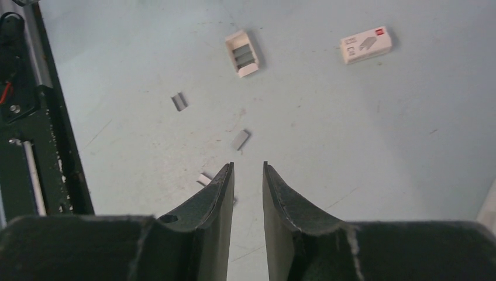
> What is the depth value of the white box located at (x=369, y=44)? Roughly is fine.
About 309 mm.
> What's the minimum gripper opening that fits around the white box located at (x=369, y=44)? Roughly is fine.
About 33 mm.
